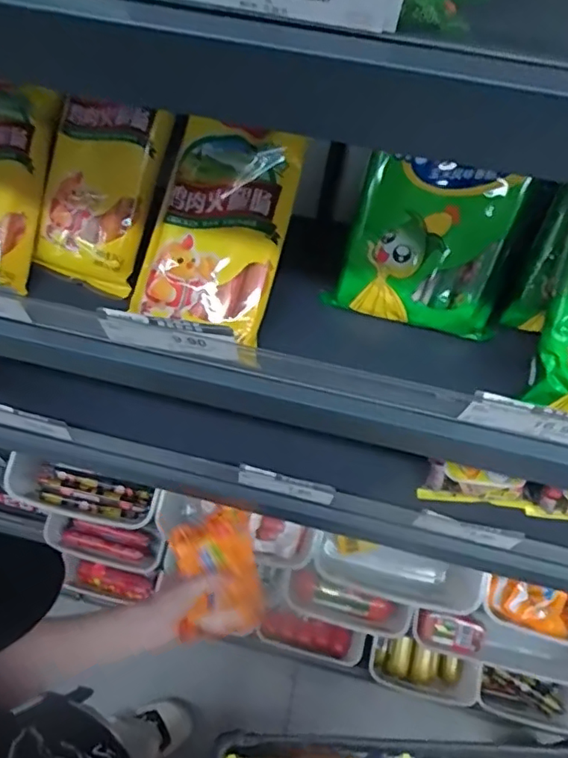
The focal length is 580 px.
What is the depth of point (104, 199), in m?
0.43
